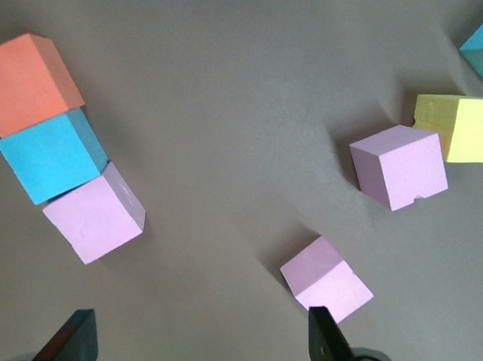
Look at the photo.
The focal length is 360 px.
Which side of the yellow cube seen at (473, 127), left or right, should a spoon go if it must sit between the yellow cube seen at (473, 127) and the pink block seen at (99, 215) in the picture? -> left
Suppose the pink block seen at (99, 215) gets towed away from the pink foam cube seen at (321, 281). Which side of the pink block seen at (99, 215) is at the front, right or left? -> left
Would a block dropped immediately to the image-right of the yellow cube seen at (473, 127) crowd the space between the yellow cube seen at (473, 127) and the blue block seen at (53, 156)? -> no
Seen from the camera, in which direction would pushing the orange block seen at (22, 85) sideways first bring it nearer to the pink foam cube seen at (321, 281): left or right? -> right
